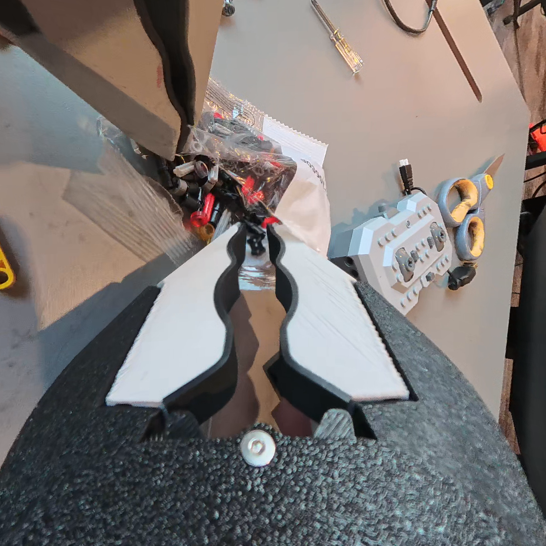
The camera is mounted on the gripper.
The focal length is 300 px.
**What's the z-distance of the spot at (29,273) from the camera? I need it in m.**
About 0.106 m.

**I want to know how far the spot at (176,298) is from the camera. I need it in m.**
The camera is 0.089 m from the spot at (176,298).

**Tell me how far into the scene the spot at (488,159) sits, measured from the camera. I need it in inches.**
15.2 in or so.

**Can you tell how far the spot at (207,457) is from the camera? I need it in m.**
Close to 0.052 m.

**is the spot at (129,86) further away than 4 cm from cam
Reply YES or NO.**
YES

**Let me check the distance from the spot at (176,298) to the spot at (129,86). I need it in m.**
Close to 0.057 m.

